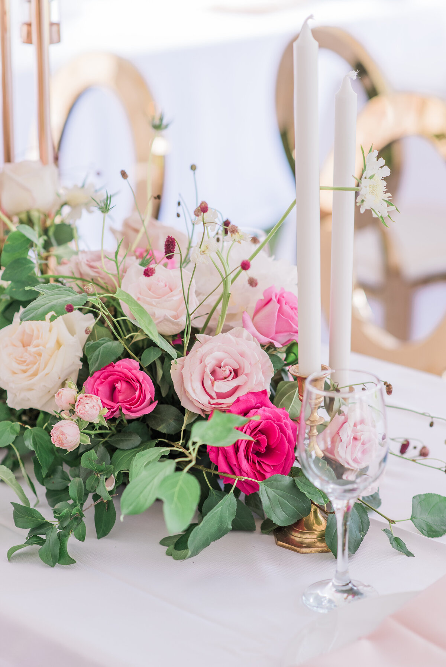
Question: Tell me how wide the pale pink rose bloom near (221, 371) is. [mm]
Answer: 78

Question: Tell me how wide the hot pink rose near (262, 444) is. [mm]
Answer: 72

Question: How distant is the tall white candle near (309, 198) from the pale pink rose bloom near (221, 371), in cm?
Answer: 15.5

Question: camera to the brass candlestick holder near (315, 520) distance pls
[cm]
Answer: 75.9

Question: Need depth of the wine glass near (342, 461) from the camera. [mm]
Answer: 638

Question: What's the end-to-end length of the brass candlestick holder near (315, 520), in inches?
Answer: 6.2

